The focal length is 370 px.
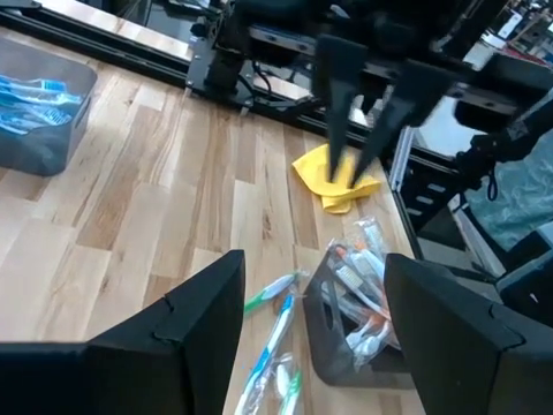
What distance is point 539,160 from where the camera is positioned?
2219 millimetres

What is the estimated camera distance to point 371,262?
1.405ft

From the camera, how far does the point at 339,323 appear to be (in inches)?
14.73

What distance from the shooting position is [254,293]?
17.70 inches

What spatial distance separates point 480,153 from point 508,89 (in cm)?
72.2

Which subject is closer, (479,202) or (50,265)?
(50,265)

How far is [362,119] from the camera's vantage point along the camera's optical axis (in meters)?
0.79

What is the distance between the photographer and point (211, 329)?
7.3 centimetres

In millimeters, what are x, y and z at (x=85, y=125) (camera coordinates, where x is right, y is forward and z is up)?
(-258, 508, 111)

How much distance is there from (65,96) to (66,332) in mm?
295

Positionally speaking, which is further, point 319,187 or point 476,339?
point 319,187

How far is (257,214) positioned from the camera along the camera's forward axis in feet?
1.77

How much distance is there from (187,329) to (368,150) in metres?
0.18

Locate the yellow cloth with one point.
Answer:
[335,182]

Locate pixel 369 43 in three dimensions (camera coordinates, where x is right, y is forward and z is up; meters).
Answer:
(0.055, 0.221, 0.097)

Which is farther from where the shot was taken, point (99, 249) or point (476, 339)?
point (99, 249)

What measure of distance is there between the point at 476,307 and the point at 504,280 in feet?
4.75

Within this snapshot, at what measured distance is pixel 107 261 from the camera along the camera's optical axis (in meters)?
0.40
